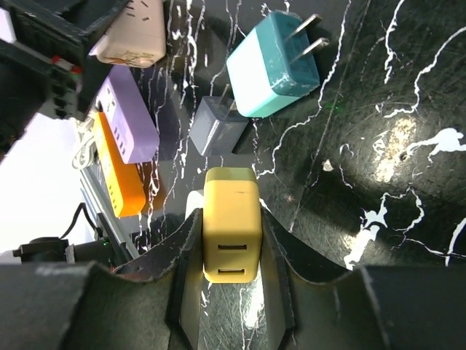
If columns are counted from the image's right edge, is the socket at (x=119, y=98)'s column number minus the yellow plug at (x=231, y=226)'s positive or negative?
positive
First claim: the socket is not nearer the camera than the yellow plug. Second claim: the yellow plug is not nearer the camera than the socket. Which is mistaken, the first claim or the second claim?
the second claim
Seen from the camera, does reaching the yellow plug from its left put the hand between the socket and the yellow plug?
yes
